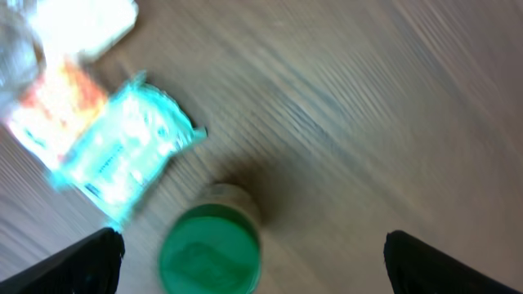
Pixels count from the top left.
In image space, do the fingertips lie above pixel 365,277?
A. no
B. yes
B
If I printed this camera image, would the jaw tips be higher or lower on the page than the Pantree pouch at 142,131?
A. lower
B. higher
A
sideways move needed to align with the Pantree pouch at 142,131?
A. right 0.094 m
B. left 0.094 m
B
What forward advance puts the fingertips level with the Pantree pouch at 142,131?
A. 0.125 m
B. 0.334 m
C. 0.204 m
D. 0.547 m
A
